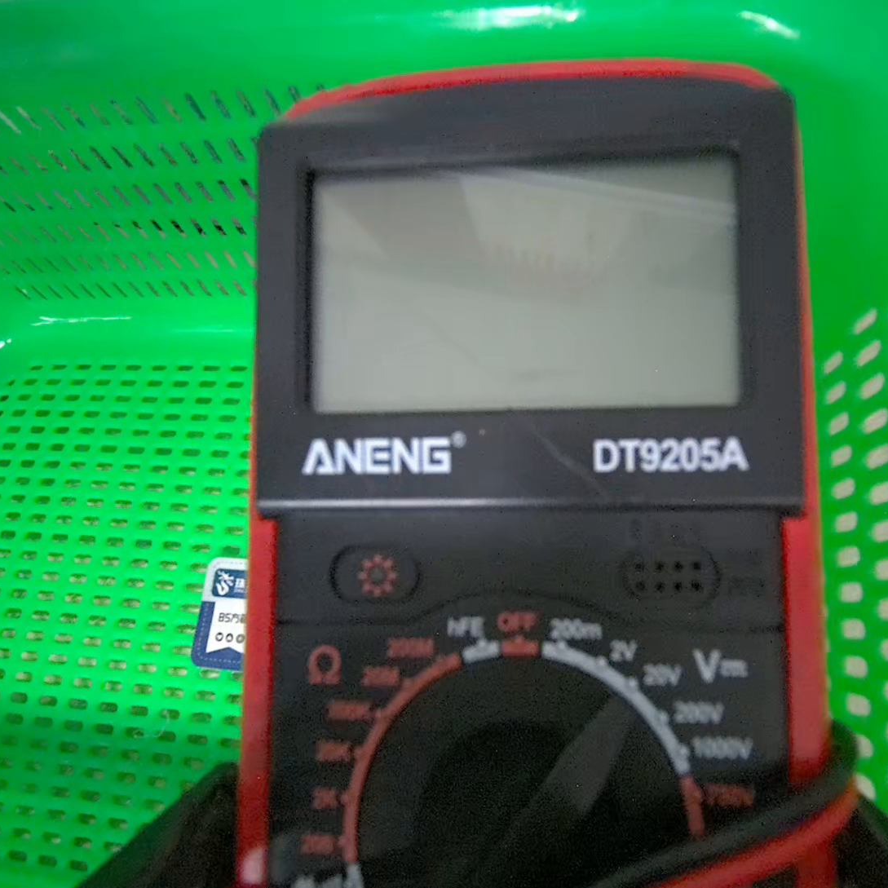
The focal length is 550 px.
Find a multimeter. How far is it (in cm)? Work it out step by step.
Position in the image: (533, 667)
Endpoints: (250, 519), (815, 519)
Size in pixels = 815 - 250 = 565 px
Physical size ~ 8.5 cm
Depth = focal length * physical size / size in pixels = 550 * 8.5 / 565 = 8.3 cm
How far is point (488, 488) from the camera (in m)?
0.08
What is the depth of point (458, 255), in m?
0.09
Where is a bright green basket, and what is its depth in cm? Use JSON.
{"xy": [1, 165], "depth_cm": 17.1}
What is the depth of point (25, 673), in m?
0.20
